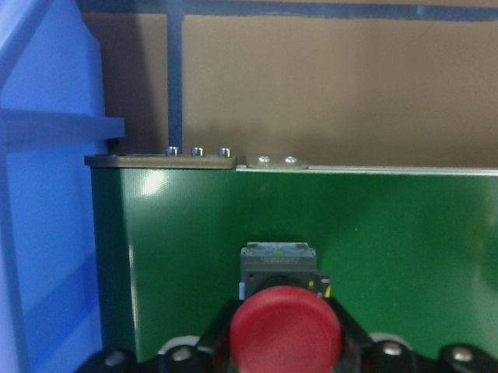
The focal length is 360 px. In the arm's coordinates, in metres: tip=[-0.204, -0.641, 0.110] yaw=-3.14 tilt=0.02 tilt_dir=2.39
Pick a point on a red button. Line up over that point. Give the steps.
Red button: at (284, 329)
Going straight down, the gripper lands at: (266, 245)
Error right in the picture: about -0.001 m
Error up in the picture: about 0.015 m (measured in the arm's xy plane; from this camera angle, the point appears below the landing spot)
Picture right, in the arm's axes = (cos(yaw), sin(yaw)) = (cos(-3.14), sin(-3.14)) = (-1.000, -0.002)
Picture up, in the arm's axes = (-sin(yaw), cos(yaw)) = (0.002, -1.000)
Move = error right * picture right + error up * picture up = -0.001 * (-1.000, -0.002) + 0.015 * (0.002, -1.000) = (0.001, -0.015) m
Target = tip + move = (-0.204, -0.641) + (0.001, -0.015) = (-0.203, -0.656) m
Distance to move = sqrt(0.001^2 + (-0.015)^2) = 0.015 m
Lined up before moving (within 0.02 m)? 0.015 < 0.02, so yes
